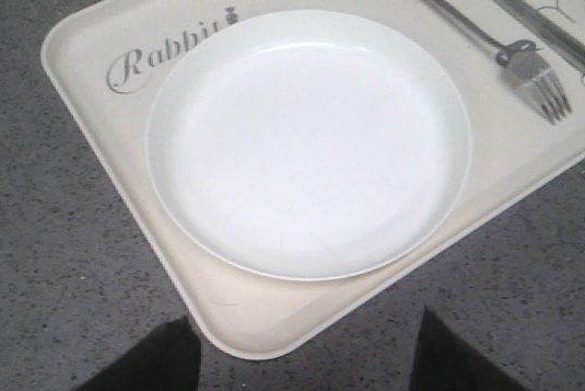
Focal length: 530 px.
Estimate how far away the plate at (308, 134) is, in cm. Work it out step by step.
Physical size ≈ 18.5 cm
Edges: (147, 145), (470, 145)
Size in pixels = 470 − 147 = 323 px
Depth = focal length × physical size ÷ size in pixels = 530 × 18.5 ÷ 323 = 30.4 cm
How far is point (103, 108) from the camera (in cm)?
34.0
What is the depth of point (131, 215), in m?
0.311
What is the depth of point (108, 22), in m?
0.370
